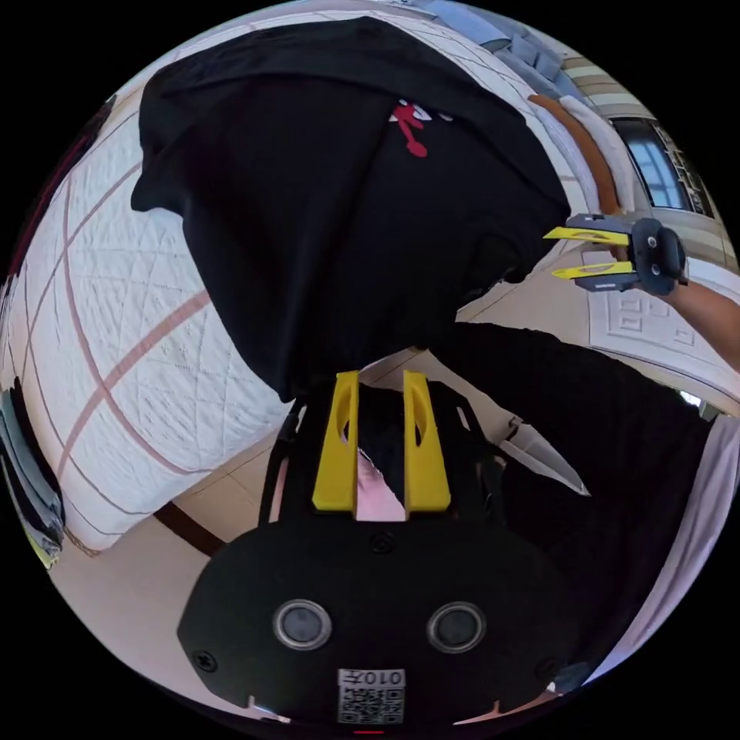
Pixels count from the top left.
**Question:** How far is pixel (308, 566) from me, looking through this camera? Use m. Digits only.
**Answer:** 0.040

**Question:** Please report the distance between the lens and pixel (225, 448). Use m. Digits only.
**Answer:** 0.139

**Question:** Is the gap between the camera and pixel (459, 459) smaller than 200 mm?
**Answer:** Yes

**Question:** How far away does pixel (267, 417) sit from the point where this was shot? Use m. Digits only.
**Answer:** 0.146

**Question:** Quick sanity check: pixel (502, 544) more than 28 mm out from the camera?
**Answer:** Yes

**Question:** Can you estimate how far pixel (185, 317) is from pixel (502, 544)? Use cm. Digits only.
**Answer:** 17.8

